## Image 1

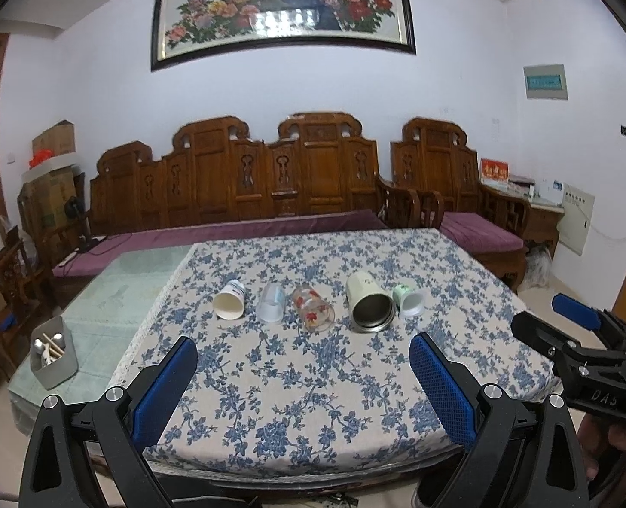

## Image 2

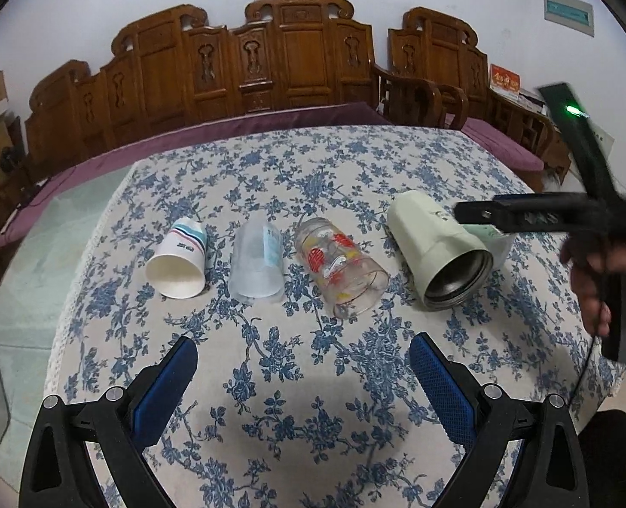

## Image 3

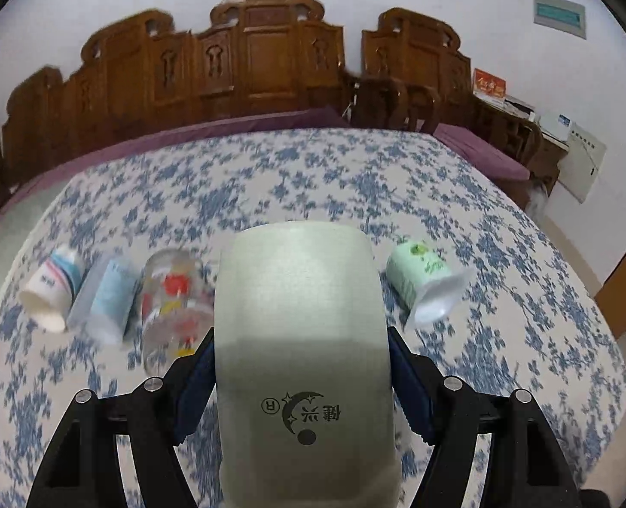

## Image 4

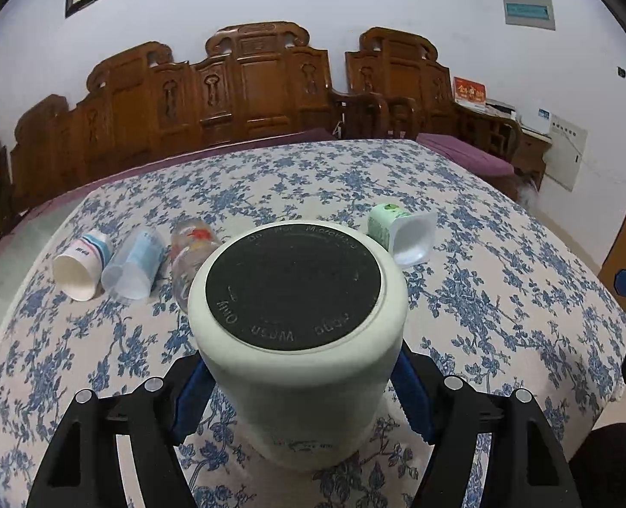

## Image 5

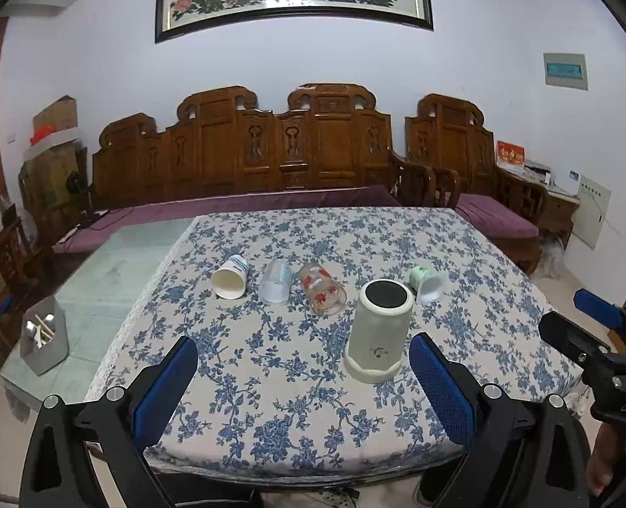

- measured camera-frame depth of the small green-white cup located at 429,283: 473 millimetres
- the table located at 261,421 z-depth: 291 millimetres
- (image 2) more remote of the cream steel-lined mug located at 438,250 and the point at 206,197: The point at 206,197
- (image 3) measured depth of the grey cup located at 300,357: 85 millimetres
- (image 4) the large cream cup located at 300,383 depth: 59 millimetres
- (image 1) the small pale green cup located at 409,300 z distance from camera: 532 millimetres
